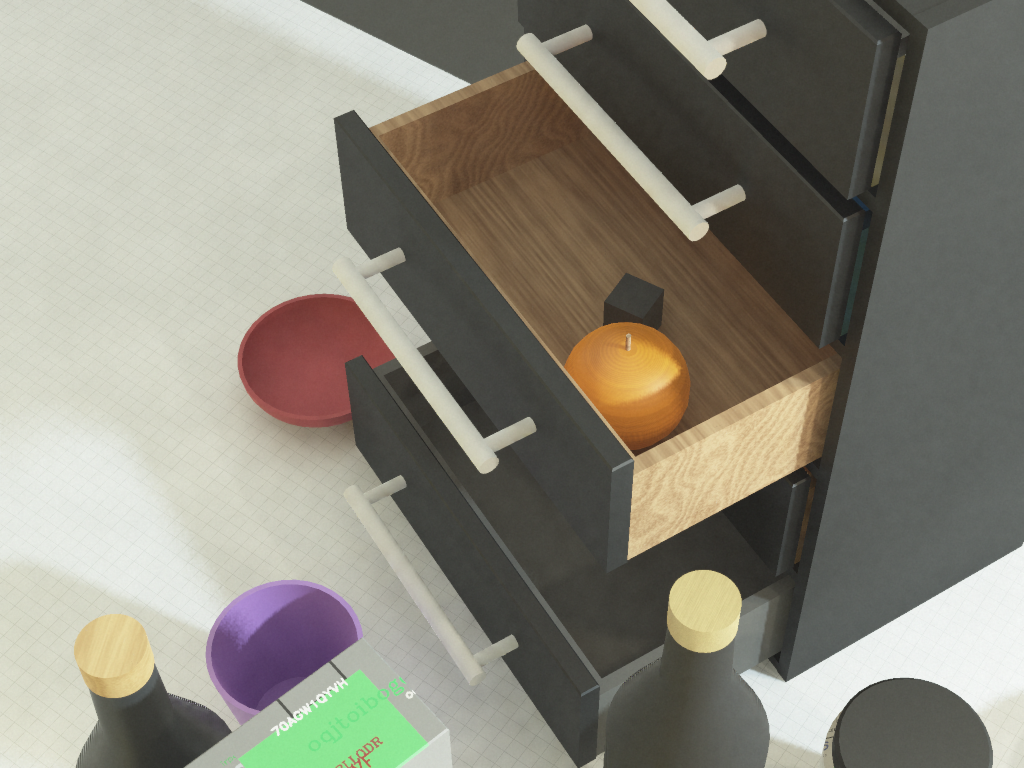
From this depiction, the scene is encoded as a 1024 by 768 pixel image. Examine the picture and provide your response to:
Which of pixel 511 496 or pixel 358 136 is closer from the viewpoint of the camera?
pixel 358 136

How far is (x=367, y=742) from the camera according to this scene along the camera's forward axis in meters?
0.73

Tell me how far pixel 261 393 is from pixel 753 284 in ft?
1.19

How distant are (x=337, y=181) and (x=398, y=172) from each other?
1.345ft

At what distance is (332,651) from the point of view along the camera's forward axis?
104.8 centimetres

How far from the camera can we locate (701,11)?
0.80m

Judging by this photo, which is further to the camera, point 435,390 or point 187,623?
point 187,623

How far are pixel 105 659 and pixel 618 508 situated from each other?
0.788 feet

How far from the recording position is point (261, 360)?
120.9cm

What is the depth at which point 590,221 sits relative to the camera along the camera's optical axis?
101.8cm

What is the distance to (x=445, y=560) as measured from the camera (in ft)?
3.59

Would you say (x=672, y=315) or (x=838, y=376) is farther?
(x=672, y=315)

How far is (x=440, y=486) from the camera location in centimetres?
104.6

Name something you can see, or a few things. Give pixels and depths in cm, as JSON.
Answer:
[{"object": "block", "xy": [634, 303], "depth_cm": 94.4}]

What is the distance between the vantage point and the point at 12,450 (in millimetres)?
1184

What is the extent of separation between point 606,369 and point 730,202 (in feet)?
0.34

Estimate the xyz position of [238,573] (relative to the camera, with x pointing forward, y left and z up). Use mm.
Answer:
(1125, 168, -116)

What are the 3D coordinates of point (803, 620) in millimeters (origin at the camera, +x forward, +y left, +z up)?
(1021, -162, -132)
